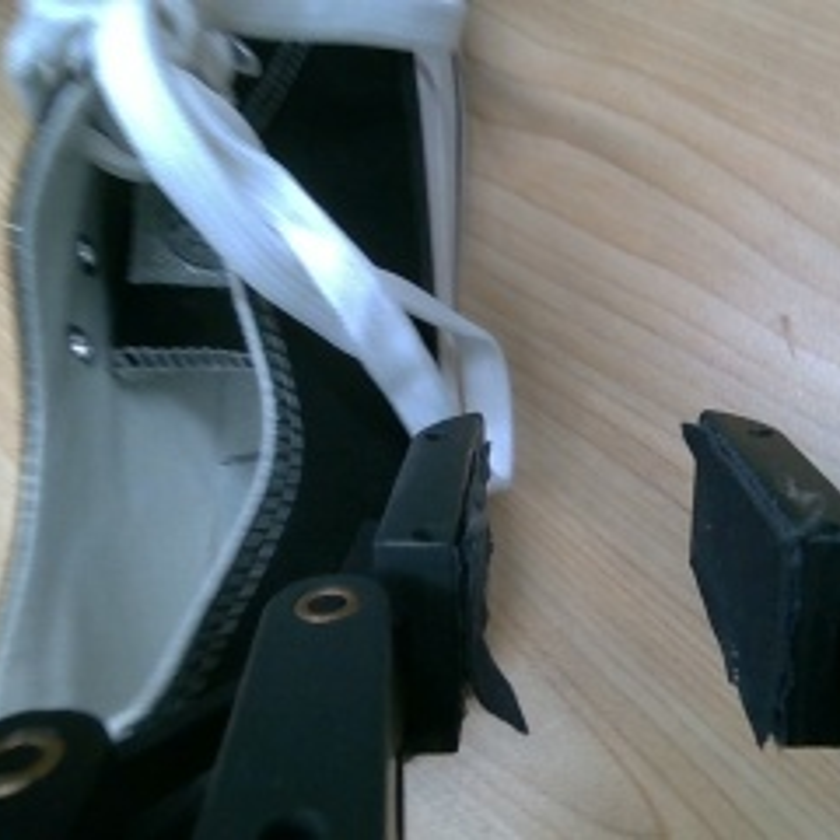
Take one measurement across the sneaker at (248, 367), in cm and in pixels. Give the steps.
Actual size ~ 8.2 cm
Edge pixels: (22, 367), (502, 367)
Size in pixels = 502 - 22 = 480 px
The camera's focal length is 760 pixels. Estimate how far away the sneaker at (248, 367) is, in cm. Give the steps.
Distance from the camera = focal length * actual size / size in pixels = 760 * 8.2 / 480 = 13.0 cm
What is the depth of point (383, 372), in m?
0.115
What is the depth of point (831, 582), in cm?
7.2
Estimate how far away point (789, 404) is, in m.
0.166
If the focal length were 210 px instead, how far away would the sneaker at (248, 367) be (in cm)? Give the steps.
Distance from the camera = focal length * actual size / size in pixels = 210 * 8.2 / 480 = 3.6 cm
